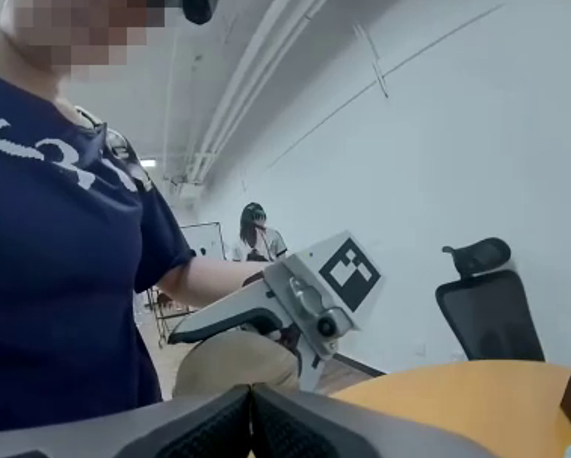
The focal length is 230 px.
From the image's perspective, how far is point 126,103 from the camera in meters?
2.627

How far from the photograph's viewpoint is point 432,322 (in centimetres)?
127.2

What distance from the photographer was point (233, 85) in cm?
212.3

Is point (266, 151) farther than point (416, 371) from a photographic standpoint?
Yes

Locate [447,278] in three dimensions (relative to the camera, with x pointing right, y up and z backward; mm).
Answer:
(964, -253, -1207)

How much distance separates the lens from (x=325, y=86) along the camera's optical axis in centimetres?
192.7

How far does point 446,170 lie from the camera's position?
119.3cm

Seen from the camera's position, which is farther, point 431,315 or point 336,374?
point 336,374

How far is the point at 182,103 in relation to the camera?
296.1 cm

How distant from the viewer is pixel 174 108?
3.007 m

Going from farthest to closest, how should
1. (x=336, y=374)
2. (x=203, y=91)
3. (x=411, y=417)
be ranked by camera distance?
(x=203, y=91), (x=336, y=374), (x=411, y=417)

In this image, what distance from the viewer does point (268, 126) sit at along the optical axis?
9.134ft

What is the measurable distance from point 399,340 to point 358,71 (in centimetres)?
199.9

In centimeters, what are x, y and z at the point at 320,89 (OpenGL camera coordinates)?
(33.5, 124.5, -197.1)

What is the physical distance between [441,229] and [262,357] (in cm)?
146.0

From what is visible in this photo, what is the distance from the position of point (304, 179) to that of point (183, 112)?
2277 millimetres

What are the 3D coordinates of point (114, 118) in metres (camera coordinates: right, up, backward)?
(-2.462, 1.780, -2.792)

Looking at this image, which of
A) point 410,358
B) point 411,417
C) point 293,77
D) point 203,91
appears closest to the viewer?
point 411,417

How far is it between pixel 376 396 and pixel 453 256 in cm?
74.8

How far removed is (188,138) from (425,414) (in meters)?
4.497

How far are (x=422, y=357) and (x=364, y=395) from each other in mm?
1203

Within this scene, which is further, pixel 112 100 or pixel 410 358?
pixel 112 100

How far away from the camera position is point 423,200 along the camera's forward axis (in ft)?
4.367
